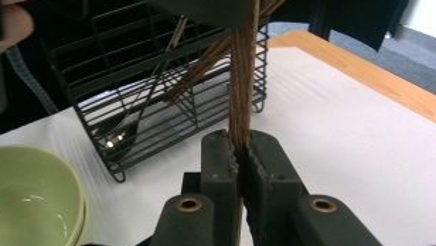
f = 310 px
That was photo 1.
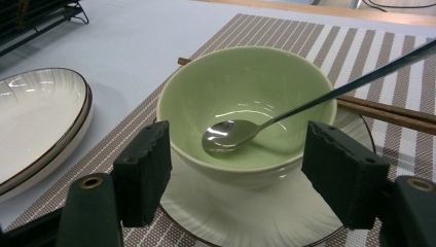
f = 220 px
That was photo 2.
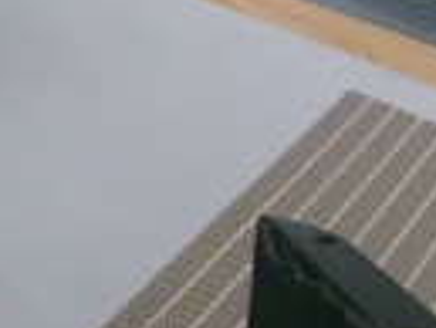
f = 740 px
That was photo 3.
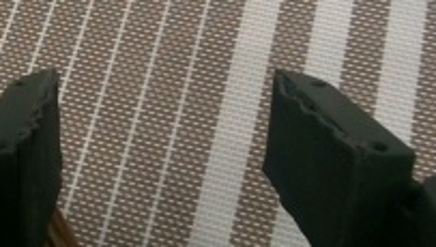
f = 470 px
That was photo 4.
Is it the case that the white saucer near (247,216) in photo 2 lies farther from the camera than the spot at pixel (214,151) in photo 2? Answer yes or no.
No
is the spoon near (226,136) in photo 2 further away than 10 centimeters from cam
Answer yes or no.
Yes
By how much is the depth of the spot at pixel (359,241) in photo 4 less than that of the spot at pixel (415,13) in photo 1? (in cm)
159.0 centimeters
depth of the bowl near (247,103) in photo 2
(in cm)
21.7 centimeters
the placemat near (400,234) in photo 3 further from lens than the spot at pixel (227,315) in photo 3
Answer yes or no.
Yes
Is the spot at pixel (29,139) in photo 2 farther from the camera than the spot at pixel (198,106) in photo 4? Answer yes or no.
Yes
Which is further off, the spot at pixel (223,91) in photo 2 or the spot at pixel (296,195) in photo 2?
The spot at pixel (223,91) in photo 2
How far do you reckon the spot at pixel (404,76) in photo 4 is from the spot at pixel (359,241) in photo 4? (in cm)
9.3 centimeters
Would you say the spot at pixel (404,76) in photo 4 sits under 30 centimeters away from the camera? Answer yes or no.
Yes
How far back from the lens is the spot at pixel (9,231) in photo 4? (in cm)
7.2 centimeters
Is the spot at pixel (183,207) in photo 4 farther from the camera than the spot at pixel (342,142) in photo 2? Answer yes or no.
Yes
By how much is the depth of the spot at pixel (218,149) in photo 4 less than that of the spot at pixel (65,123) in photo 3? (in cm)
20.7 centimeters
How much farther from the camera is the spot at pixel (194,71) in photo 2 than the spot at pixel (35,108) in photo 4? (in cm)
11.0 centimeters
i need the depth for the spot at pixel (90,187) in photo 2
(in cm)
6.3 centimeters
